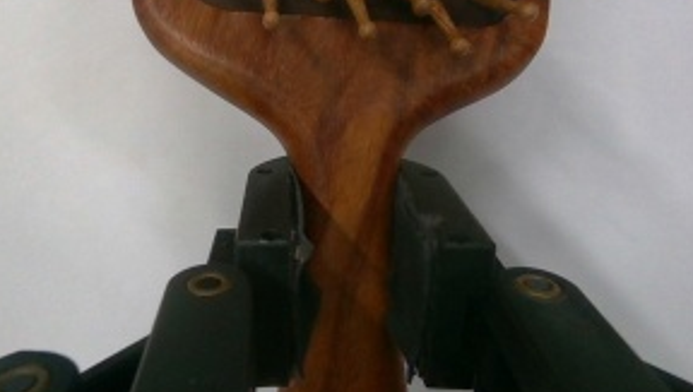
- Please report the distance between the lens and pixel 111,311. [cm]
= 14.4
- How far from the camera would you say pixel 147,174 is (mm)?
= 152
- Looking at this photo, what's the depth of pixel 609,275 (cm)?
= 16.0
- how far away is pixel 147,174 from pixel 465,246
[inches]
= 4.4
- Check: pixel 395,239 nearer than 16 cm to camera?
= yes
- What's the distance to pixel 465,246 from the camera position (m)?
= 0.070
